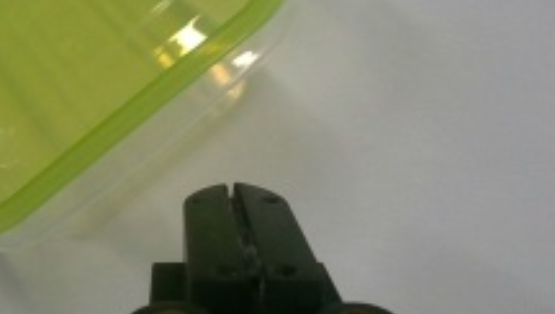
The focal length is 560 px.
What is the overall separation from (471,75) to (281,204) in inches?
3.57

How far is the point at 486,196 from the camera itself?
16.0 cm

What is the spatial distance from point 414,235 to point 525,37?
6.8cm

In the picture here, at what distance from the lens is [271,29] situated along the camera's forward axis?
0.190 metres

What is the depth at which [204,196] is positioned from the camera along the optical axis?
116 mm

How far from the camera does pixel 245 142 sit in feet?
0.570

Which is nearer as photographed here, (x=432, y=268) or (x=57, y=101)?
(x=432, y=268)

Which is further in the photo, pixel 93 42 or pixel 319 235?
pixel 93 42

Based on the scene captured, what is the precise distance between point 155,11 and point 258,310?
0.145 meters

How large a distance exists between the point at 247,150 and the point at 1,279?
0.288 feet

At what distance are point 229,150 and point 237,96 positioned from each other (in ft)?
0.061

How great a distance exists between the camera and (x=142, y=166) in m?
0.173

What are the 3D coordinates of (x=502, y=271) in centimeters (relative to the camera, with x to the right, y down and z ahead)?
(5.6, 3.0, 15.1)

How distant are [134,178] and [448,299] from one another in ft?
0.314

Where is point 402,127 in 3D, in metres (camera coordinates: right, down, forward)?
(0.035, -0.008, 0.170)

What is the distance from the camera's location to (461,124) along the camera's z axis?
0.554ft

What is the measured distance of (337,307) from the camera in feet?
0.256

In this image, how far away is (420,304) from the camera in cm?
14.9

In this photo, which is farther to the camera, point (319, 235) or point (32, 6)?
point (32, 6)

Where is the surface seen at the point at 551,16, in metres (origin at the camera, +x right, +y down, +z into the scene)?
(0.078, -0.040, 0.180)

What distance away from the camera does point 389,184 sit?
164mm
